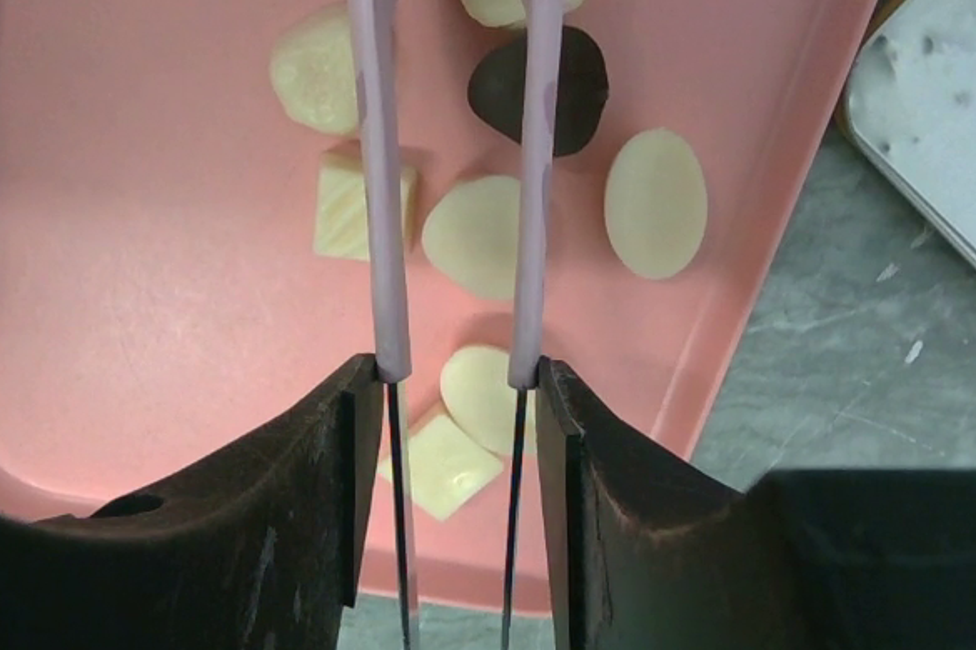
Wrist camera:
Question: Where in the image can you see a chocolate?
Answer: 482,235

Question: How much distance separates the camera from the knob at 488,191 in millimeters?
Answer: Not in this picture

Question: Locate the pink tray with one point.
Answer: 102,255

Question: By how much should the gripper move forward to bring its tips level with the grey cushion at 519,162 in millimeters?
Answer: No grey cushion in view

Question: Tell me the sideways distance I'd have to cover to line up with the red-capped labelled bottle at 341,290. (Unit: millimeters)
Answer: Not in view

